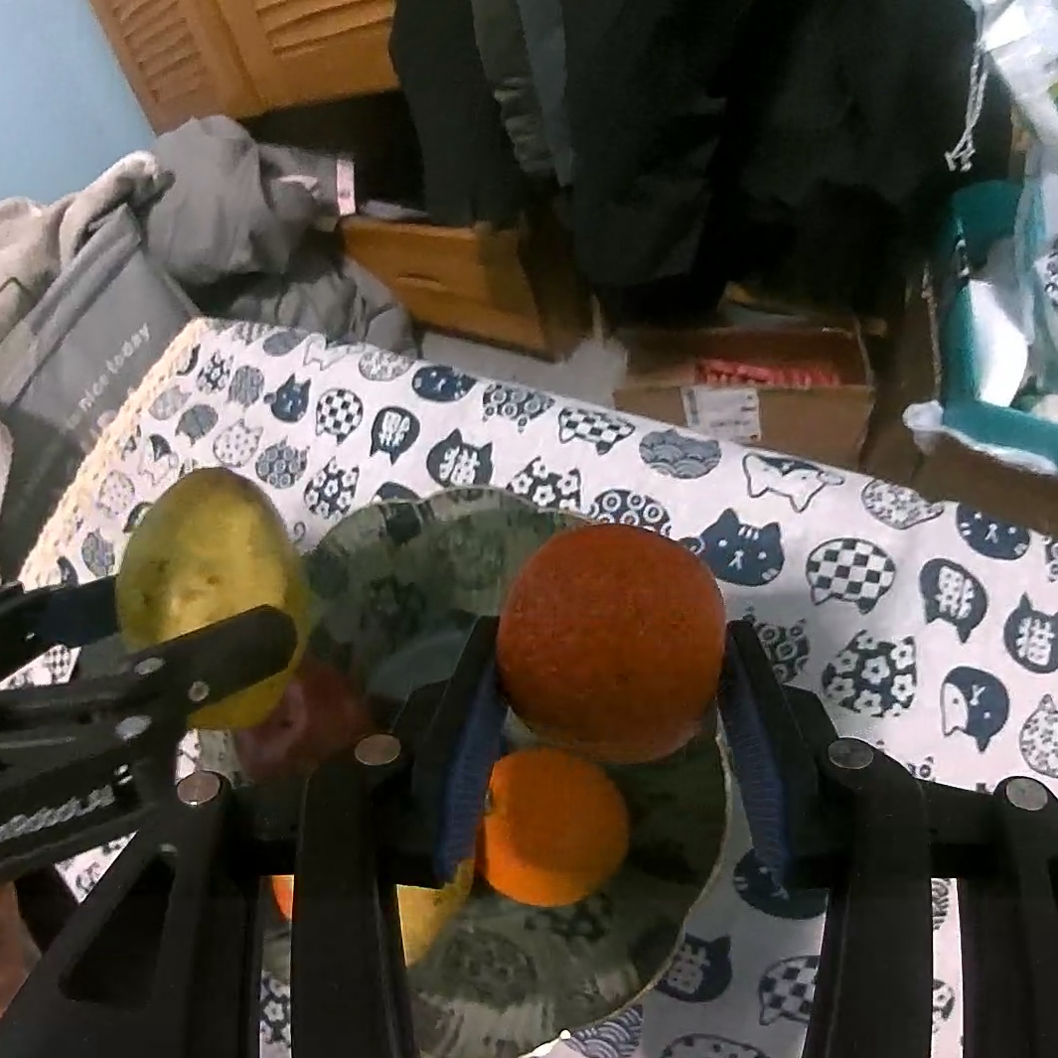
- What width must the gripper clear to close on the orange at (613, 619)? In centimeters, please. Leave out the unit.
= 4
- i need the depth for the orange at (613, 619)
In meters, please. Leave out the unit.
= 0.10
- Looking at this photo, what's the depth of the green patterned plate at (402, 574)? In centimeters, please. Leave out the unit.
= 31
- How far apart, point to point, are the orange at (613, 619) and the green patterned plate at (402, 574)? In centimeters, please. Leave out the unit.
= 24
